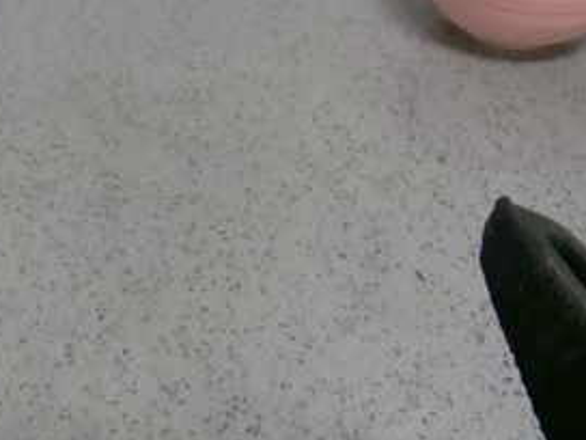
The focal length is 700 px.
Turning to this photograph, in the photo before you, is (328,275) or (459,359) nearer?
(459,359)

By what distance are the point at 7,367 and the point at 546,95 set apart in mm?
360

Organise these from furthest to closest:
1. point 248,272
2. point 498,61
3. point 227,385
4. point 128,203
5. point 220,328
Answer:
point 498,61 > point 128,203 > point 248,272 > point 220,328 > point 227,385

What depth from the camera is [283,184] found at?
0.389 metres

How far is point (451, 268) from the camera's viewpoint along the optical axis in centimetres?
35.5

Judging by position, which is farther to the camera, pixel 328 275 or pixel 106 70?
pixel 106 70

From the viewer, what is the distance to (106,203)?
0.366 m

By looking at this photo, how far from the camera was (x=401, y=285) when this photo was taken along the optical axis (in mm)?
345

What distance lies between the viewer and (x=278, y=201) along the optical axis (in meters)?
0.379

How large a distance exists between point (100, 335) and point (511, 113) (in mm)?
286

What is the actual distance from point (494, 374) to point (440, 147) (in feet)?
0.503

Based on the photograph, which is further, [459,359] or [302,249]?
[302,249]

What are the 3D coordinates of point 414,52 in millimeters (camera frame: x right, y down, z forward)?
(79, -112, 496)

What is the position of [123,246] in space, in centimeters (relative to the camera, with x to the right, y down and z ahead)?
(-8.6, 1.4, 34.5)

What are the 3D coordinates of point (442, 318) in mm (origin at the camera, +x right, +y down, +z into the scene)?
(66, 45, 333)

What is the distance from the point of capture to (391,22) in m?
0.524

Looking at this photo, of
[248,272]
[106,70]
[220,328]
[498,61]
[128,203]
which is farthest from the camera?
[498,61]

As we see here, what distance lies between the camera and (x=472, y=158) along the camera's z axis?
1.373ft

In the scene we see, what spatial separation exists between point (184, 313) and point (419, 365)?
0.105 metres

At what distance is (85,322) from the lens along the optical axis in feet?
1.011

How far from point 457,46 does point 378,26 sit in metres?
0.056

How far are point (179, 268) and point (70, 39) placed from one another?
9.35 inches

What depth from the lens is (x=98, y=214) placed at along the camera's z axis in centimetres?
36.0
